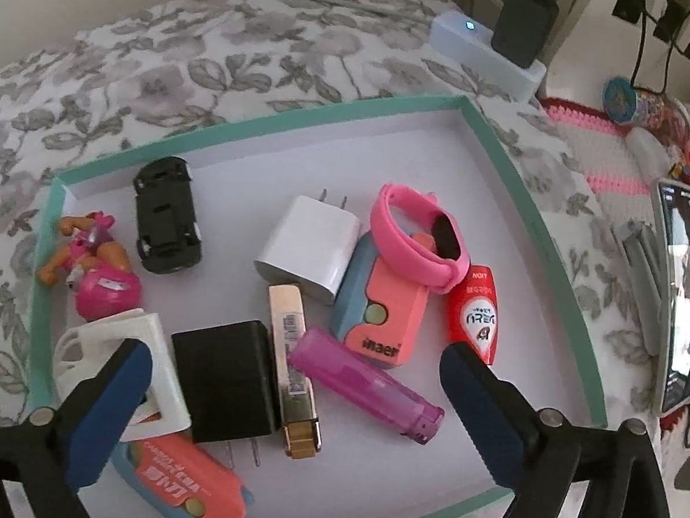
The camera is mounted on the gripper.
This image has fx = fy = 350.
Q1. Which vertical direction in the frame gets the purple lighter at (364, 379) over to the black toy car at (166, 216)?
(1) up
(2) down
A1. (1) up

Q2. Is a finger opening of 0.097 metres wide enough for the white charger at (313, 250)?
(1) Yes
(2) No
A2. (1) Yes

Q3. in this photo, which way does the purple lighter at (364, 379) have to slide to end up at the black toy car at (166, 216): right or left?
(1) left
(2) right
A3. (1) left

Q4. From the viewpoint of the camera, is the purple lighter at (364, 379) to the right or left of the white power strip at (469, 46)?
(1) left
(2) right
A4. (1) left

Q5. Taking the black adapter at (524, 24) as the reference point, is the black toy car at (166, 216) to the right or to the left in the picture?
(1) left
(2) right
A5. (1) left

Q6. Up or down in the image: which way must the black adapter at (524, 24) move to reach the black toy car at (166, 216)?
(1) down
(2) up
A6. (1) down

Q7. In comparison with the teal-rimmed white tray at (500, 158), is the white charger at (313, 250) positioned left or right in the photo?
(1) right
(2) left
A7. (2) left

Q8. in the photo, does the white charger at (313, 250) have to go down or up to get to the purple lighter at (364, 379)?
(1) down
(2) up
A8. (1) down

